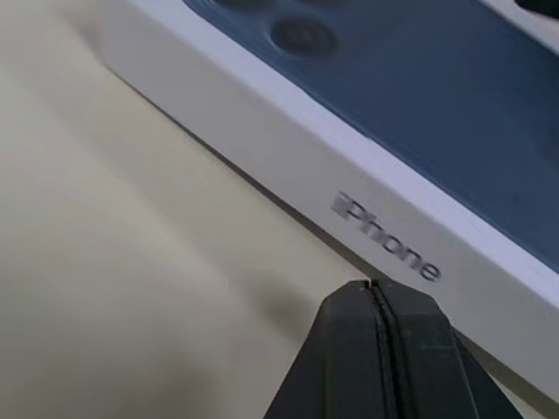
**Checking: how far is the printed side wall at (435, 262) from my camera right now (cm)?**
10.7 cm

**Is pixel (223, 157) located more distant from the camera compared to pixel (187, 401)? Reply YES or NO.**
YES

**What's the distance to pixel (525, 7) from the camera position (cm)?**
17.9 cm

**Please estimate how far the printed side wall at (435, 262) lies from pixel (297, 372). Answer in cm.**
4.6 cm

